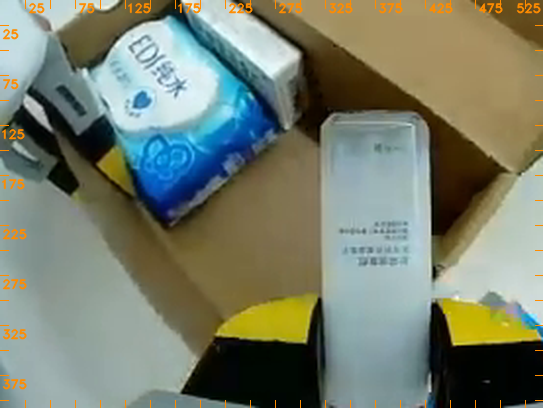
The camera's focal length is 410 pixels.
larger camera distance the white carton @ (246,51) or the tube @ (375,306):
The white carton
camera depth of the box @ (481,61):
8.7 inches
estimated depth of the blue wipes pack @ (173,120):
9.8 inches
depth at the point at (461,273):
9.6 inches
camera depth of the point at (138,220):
10.6 inches
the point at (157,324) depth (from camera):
10.5 inches
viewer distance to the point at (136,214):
10.9 inches
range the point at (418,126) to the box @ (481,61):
6.4 inches
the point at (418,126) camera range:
4.0 inches
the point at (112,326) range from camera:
10.6 inches
